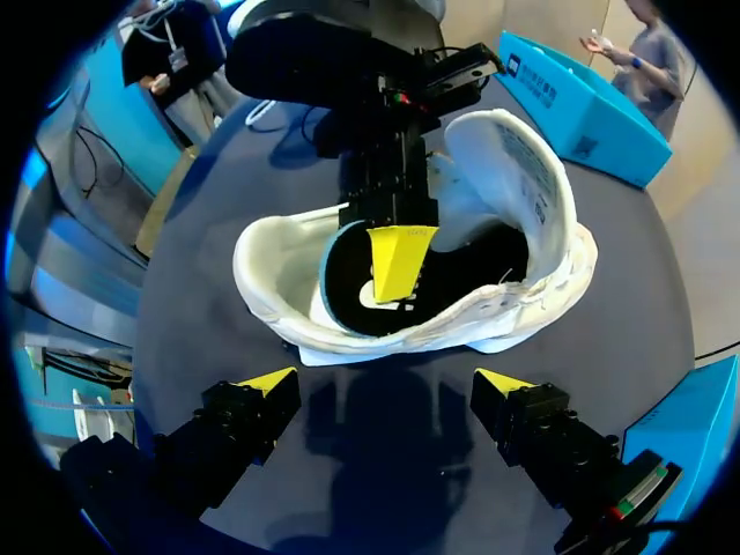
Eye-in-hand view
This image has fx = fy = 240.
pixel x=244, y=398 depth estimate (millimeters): 65
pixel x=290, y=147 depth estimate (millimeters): 289
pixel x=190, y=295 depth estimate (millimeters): 214
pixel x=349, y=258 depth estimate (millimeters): 107
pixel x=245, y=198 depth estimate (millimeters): 258
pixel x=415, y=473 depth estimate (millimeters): 155
